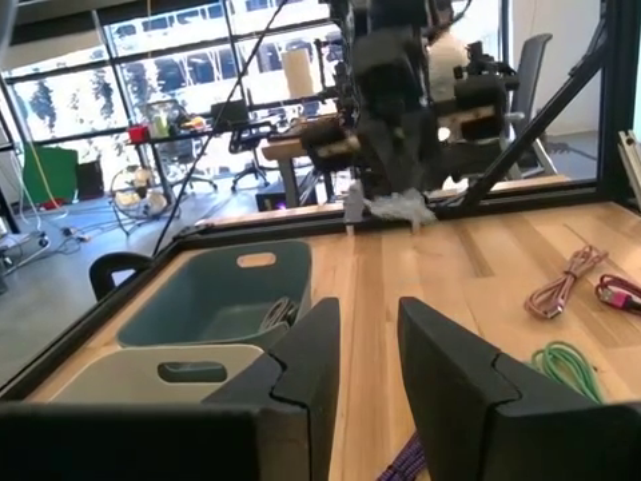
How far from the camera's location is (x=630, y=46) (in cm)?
59.5

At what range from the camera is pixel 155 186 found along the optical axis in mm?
4410

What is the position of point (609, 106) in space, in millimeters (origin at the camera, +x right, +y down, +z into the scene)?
(431, -200, 628)

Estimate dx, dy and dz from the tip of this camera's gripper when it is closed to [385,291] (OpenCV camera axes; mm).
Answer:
(65, 42, 410)

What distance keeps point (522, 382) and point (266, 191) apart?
9.173ft

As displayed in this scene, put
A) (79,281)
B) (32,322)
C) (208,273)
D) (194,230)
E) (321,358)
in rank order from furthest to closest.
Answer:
(79,281) > (32,322) > (194,230) > (208,273) > (321,358)

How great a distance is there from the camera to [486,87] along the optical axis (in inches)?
14.67

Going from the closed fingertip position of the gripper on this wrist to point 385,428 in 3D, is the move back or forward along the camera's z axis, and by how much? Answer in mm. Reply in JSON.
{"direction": "forward", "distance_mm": 210}

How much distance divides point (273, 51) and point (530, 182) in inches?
151.58

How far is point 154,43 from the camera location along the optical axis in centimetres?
441.2

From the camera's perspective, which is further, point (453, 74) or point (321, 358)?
point (453, 74)

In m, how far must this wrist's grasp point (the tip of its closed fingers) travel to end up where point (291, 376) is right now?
0.046

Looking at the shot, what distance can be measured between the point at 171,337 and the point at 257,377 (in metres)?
0.399

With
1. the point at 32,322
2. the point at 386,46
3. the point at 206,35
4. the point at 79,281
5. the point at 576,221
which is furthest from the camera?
the point at 206,35

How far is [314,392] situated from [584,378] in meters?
0.335

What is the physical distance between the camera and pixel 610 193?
26.03 inches

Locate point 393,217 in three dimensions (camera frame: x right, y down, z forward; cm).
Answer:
(12.3, -3.9, 72.5)

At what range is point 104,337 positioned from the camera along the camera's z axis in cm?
53.1

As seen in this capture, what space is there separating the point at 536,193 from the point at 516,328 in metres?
0.395

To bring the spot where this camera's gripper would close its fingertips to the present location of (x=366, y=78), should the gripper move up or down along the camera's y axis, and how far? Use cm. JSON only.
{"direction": "up", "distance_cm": 15.6}

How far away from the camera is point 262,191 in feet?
9.375

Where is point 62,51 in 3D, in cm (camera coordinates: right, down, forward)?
(-265.2, -194.2, 448.9)

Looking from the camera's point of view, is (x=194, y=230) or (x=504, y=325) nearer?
(x=504, y=325)

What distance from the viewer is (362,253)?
64.7cm

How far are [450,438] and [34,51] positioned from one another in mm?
5702

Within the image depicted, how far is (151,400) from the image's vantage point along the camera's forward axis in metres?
0.334
